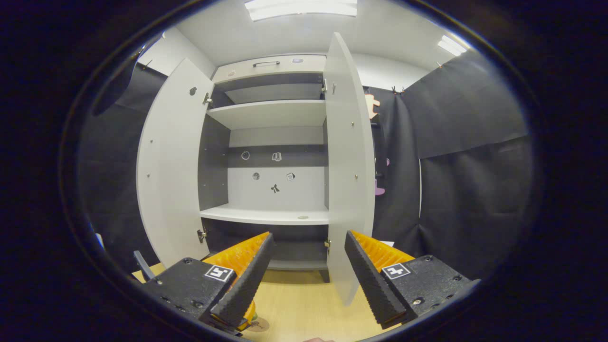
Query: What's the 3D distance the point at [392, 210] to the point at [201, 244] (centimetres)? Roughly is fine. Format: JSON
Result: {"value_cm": 117}
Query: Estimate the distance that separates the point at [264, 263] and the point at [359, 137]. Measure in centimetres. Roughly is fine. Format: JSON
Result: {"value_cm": 22}
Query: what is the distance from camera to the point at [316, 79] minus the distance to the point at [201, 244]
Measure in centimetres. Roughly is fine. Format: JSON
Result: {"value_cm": 8}
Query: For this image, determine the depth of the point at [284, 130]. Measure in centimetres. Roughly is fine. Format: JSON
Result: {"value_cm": 77}
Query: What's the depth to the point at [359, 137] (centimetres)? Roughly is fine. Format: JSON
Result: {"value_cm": 22}
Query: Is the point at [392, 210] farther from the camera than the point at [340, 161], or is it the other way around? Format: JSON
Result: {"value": "point at [392, 210]"}
